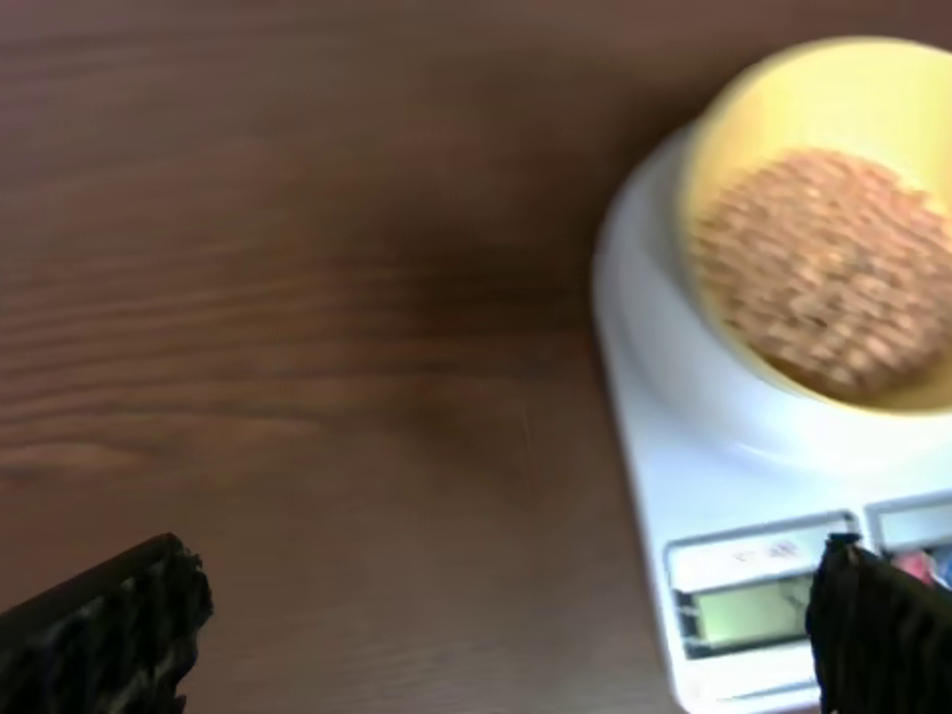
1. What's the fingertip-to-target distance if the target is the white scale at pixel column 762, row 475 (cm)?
16.3
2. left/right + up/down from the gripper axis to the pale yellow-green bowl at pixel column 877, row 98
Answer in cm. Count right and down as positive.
11.9, -5.6
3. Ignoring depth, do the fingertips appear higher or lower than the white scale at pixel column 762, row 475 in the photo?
lower
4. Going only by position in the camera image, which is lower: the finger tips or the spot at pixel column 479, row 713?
the spot at pixel column 479, row 713
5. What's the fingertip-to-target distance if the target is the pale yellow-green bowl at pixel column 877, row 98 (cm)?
20.5
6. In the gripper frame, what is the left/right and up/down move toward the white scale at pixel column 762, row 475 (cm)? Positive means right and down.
8.9, 6.8
